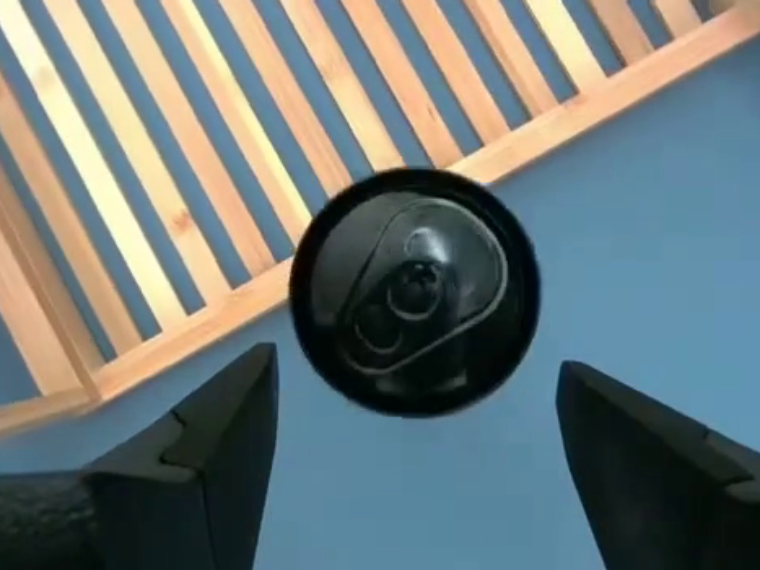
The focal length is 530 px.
Q: The black-topped can at <415, 293> — depth?
A. 55 millimeters B. 116 millimeters C. 248 millimeters D. 26 millimeters
A: B
Q: My fingers vs the black-topped can at <415, 293>: how far apart, left to right?
A: 4 millimeters to the left
